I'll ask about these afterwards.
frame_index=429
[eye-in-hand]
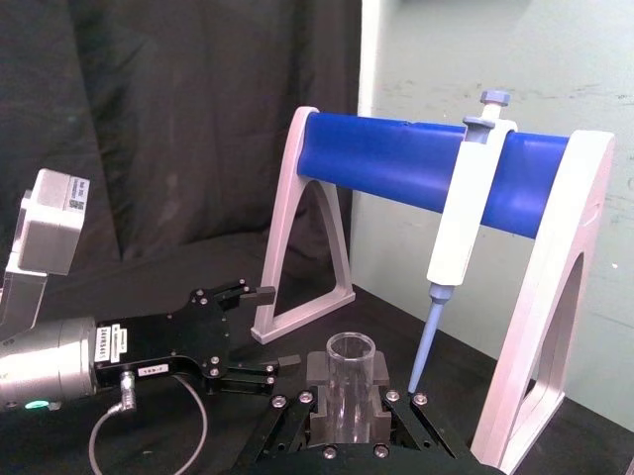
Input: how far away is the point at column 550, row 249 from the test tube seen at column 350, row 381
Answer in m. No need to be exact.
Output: The point at column 550, row 249 lies at a distance from the test tube seen at column 350, row 381 of about 0.18 metres.
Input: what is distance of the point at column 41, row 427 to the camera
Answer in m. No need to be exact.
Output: The estimated depth of the point at column 41, row 427 from the camera is 0.37 metres.
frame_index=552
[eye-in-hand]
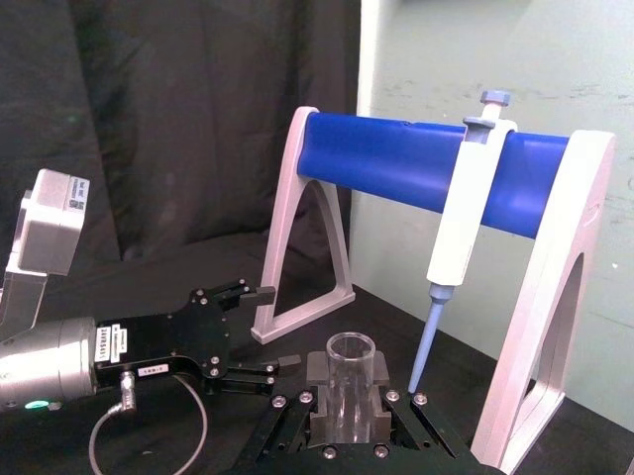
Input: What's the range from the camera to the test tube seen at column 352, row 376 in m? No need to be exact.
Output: The distance between the camera and the test tube seen at column 352, row 376 comes out to 0.14 metres.
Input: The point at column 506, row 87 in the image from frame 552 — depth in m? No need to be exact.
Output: The distance between the camera and the point at column 506, row 87 in the image from frame 552 comes out to 0.66 metres.
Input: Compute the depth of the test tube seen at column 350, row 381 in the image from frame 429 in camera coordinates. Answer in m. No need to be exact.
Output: The test tube seen at column 350, row 381 in the image from frame 429 sits 0.14 metres from the camera.
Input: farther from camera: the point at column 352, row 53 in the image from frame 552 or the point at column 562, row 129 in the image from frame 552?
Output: Between the point at column 562, row 129 in the image from frame 552 and the point at column 352, row 53 in the image from frame 552, the one that lies farther from the camera is the point at column 352, row 53 in the image from frame 552.
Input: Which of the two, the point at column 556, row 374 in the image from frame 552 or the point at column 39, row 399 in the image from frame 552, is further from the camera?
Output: Of the two, the point at column 556, row 374 in the image from frame 552 and the point at column 39, row 399 in the image from frame 552, the farther is the point at column 556, row 374 in the image from frame 552.
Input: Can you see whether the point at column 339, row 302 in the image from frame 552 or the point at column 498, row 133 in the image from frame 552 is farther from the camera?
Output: Between the point at column 339, row 302 in the image from frame 552 and the point at column 498, row 133 in the image from frame 552, the one lying at greater depth is the point at column 339, row 302 in the image from frame 552.
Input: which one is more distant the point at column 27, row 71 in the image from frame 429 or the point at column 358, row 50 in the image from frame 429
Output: Between the point at column 27, row 71 in the image from frame 429 and the point at column 358, row 50 in the image from frame 429, the greater distance from the camera belongs to the point at column 358, row 50 in the image from frame 429.
